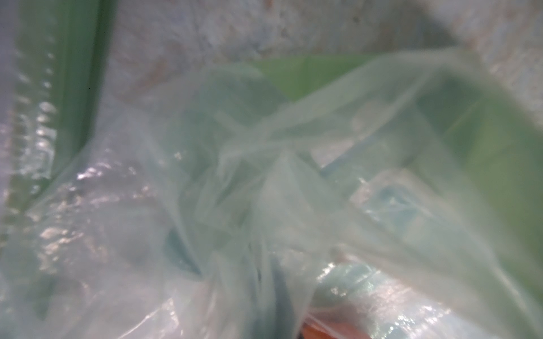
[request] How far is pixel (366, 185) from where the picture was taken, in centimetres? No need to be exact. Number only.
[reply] 8
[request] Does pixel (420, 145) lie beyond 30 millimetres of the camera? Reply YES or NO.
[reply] YES.
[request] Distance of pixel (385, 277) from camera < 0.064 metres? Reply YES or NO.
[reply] NO.
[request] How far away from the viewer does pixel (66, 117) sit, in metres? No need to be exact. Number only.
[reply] 0.06
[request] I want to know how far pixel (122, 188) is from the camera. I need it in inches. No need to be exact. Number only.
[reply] 3
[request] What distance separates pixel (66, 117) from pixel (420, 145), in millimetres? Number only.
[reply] 121
